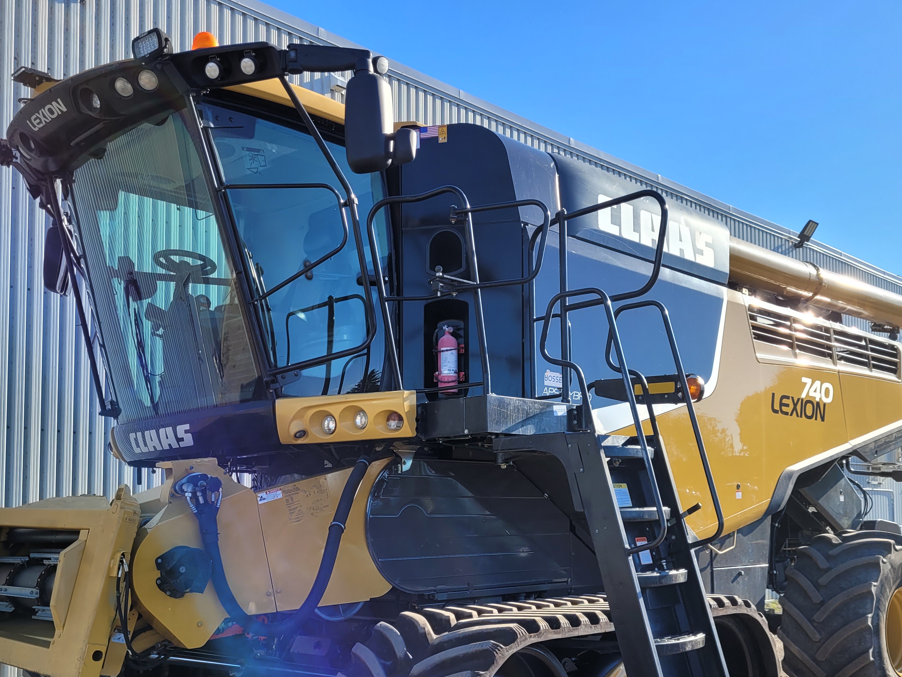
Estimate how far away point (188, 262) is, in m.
5.57
